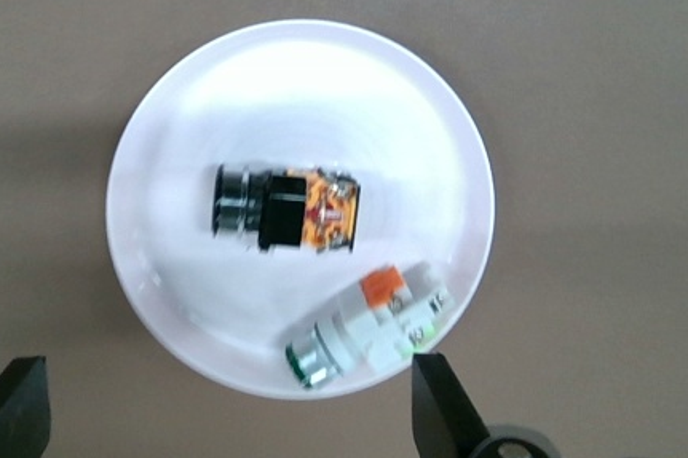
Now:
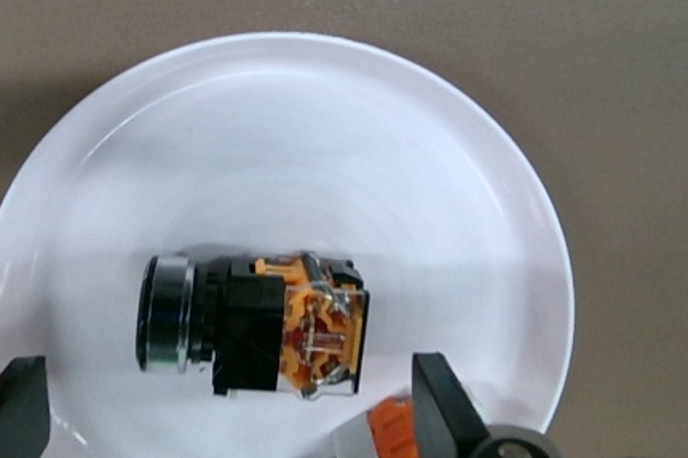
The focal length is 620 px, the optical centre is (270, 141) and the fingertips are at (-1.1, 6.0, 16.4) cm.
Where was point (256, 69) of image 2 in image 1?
[287, 44]
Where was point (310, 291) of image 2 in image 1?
[322, 182]
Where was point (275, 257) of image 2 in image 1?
[300, 168]
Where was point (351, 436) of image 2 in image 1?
[349, 293]
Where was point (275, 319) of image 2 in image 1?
[300, 204]
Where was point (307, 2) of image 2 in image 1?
[322, 1]
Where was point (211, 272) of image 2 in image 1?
[259, 175]
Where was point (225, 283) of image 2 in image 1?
[268, 182]
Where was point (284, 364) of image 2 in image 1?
[305, 231]
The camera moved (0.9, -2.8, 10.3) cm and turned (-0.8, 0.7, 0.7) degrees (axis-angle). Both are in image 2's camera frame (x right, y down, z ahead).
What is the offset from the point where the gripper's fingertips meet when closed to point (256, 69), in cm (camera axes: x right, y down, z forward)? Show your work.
Match in image 1: (287, 44)
Lens distortion: small
With the camera's turn undone = (287, 44) rotated by (0.8, -0.7, -0.7) degrees = (278, 35)
Disparity in y = 35 - 69 = -34 px
Pixels from centre = 35 - 141 = -106 px
Depth = (focal length · move down - pixels from centre · move ahead) / disparity = (620 · (-2.8) - (-106) · 10.3) / (-34) = (-1736 - (-1091.8)) / (-34) = -644.2 / (-34) = 18.9 cm
Right of the camera = (x - centre x) · depth / focal length = (256 - 270) · 18.9 / 620 = -0.4 cm
Down from the camera = (y - centre y) · depth / focal length = (69 - 141) · 18.9 / 620 = -2.2 cm
From the fingertips = (right, down, depth) - fingertips = (-0.4, -2.2, 18.9) - (-1.1, 6.0, 16.4) = (0.7, -8.2, 2.5) cm
Is that point where the fingertips would close? no
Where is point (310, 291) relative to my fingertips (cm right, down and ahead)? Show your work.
Match in image 1: (322, 182)
Lens distortion: small
With the camera's turn undone = (322, 182) rotated by (0.8, -0.7, -0.7) degrees = (315, 173)
Disparity in y = 173 - 291 = -118 px
Pixels from centre = 173 - 141 = 32 px
Depth = (focal length · move down - pixels from centre · move ahead) / disparity = (620 · (-2.8) - 32 · 10.3) / (-118) = (-1736 - 329.6) / (-118) = -2065.6 / (-118) = 17.5 cm
Right of the camera = (x - centre x) · depth / focal length = (310 - 270) · 17.5 / 620 = 1.1 cm
Down from the camera = (y - centre y) · depth / focal length = (291 - 141) · 17.5 / 620 = 4.2 cm
From the fingertips = (right, down, depth) - fingertips = (1.1, 4.2, 17.5) - (-1.1, 6.0, 16.4) = (2.2, -1.8, 1.1) cm
Is that point where the fingertips would close? maybe
